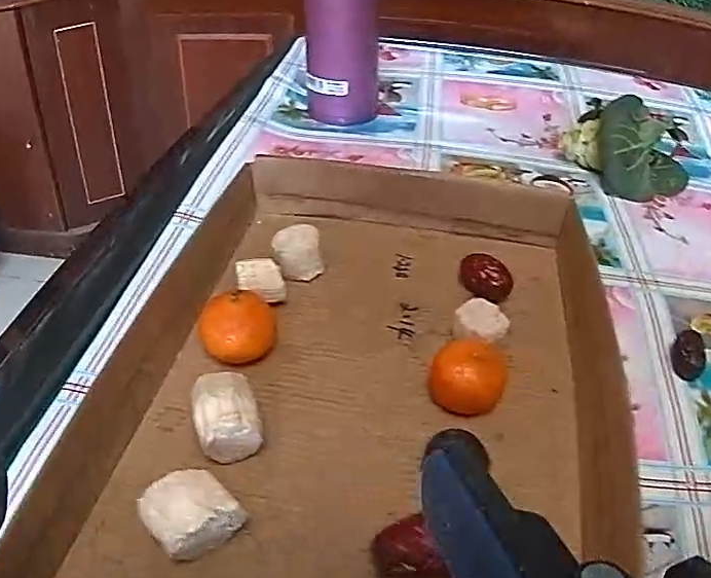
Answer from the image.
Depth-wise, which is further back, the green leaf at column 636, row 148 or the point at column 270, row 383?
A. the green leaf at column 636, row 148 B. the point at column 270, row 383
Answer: A. the green leaf at column 636, row 148
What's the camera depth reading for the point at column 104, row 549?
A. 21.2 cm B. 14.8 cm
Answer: A. 21.2 cm
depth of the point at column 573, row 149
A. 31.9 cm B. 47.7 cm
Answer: B. 47.7 cm
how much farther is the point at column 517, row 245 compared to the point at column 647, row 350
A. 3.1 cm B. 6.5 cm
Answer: B. 6.5 cm
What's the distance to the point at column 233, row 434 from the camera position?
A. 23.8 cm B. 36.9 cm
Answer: A. 23.8 cm
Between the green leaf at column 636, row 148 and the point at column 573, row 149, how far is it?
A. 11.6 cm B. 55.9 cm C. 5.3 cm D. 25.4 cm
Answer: C. 5.3 cm
